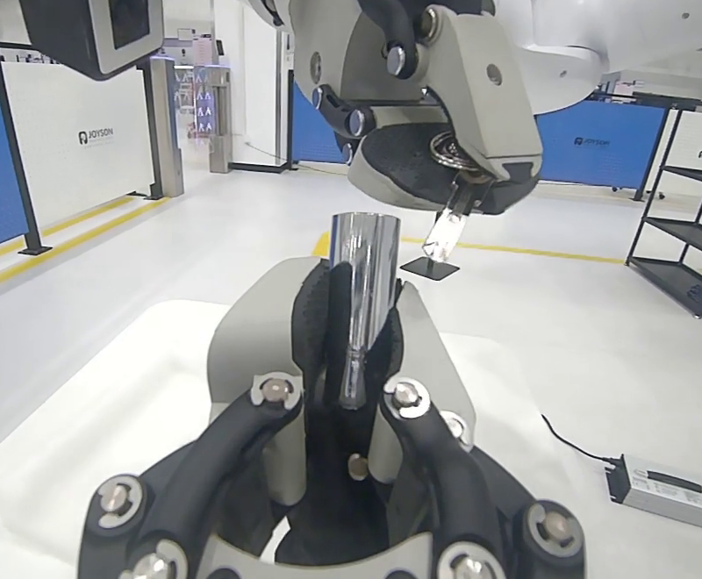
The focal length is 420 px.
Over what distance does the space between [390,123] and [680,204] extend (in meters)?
5.570

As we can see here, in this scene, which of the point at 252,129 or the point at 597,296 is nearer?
the point at 597,296

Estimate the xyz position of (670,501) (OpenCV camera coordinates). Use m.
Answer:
(0.858, 0.566, 1.130)

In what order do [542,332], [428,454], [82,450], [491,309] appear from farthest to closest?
1. [491,309]
2. [542,332]
3. [82,450]
4. [428,454]

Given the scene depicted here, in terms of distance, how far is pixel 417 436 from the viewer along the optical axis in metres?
0.084

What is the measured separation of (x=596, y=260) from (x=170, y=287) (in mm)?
2775

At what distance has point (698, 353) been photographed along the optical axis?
1978 millimetres

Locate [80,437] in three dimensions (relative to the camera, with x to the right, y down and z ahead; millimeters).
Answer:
(-278, 152, 403)

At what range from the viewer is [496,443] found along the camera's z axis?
0.486 m

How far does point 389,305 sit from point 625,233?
4.219 m

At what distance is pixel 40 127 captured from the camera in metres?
2.373

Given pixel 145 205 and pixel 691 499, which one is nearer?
pixel 691 499

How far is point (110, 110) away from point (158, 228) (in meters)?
0.974

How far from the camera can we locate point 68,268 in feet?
7.432

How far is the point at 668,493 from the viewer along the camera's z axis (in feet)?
3.753

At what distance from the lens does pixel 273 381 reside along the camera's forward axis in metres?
0.082

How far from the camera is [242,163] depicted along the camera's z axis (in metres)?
5.143

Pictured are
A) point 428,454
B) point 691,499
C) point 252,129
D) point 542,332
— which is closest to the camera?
point 428,454

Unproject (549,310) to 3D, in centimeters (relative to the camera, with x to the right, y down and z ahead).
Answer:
(104.9, 11.4, 228.9)

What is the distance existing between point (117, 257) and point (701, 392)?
2.996 m

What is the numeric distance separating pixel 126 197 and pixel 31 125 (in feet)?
4.407

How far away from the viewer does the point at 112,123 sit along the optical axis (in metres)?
3.053

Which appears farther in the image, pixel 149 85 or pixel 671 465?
pixel 149 85
